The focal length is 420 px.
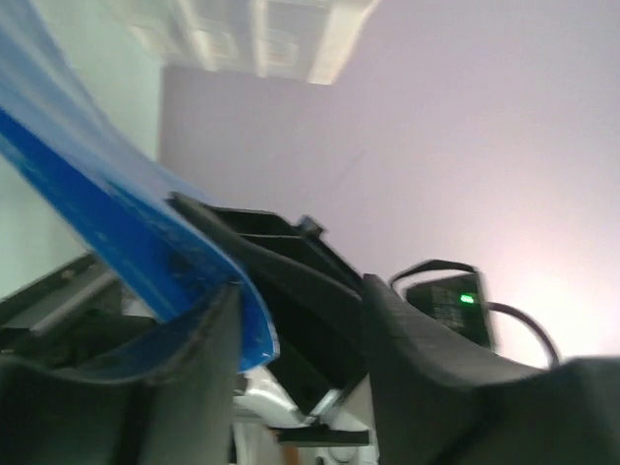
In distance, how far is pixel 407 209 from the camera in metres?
0.699

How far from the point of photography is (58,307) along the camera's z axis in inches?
13.36

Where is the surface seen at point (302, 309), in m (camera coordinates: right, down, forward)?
(-0.004, 0.040, 0.218)

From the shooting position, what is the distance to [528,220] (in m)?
0.720

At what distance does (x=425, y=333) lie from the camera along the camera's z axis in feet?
0.298

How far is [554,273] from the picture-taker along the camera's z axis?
74.3 cm

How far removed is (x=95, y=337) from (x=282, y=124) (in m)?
0.421

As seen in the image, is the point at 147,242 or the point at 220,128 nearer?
the point at 147,242

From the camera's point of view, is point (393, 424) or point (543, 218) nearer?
point (393, 424)

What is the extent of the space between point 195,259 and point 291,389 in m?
0.110

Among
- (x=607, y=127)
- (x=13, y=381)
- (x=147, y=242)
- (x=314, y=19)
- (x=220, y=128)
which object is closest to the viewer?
(x=13, y=381)

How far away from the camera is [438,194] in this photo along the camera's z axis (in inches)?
27.50

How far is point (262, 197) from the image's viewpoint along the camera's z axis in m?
0.676

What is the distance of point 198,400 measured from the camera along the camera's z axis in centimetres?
8.3

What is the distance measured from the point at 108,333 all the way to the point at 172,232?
0.276 meters

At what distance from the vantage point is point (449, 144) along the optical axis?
685 mm

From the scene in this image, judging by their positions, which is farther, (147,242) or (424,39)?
(424,39)

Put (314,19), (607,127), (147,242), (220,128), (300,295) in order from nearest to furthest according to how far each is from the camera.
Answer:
(147,242) → (300,295) → (314,19) → (220,128) → (607,127)

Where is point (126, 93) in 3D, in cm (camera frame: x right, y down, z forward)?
(-19.5, -14.7, 44.6)

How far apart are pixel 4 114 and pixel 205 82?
0.573 metres

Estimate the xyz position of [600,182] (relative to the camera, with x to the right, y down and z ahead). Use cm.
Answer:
(50.0, -8.6, 72.1)

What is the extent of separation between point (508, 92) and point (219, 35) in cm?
48.2

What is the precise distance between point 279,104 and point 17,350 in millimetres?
487
